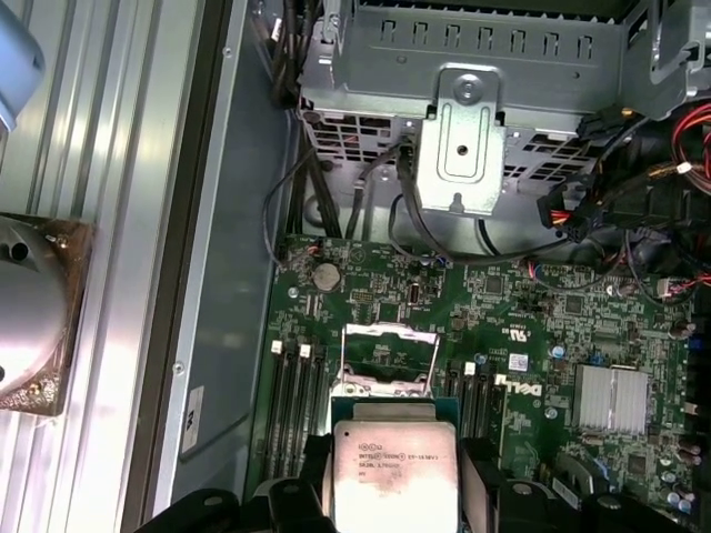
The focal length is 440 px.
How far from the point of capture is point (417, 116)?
254 mm

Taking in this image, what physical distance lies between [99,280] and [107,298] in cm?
1.6

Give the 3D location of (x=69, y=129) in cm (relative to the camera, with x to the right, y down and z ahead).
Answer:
(-24.8, -12.4, 37.7)

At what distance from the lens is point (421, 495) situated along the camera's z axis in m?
0.14

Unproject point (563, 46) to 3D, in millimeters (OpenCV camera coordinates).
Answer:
(120, -131, 251)

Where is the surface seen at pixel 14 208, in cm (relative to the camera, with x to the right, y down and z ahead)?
(-28.9, -5.5, 36.9)

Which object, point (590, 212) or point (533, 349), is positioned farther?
point (533, 349)

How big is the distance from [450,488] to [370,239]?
223 mm

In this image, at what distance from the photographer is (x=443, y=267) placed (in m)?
0.32

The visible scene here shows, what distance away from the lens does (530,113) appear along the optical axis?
251 mm

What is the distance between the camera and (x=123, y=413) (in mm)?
352

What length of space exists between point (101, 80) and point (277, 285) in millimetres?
247

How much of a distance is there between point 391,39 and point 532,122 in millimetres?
96

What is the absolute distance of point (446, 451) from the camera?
0.483 ft

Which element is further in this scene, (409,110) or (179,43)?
(179,43)

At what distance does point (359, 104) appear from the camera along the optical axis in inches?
10.13

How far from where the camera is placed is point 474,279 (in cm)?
32.3

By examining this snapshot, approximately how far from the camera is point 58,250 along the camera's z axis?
1.166 feet

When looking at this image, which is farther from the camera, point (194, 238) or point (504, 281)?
point (504, 281)

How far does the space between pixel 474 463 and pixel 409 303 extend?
196 millimetres

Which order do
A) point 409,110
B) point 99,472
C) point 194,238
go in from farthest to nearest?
1. point 99,472
2. point 409,110
3. point 194,238

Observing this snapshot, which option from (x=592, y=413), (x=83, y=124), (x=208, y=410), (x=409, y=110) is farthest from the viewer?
(x=83, y=124)

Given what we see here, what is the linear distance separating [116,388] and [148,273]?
9.6 centimetres
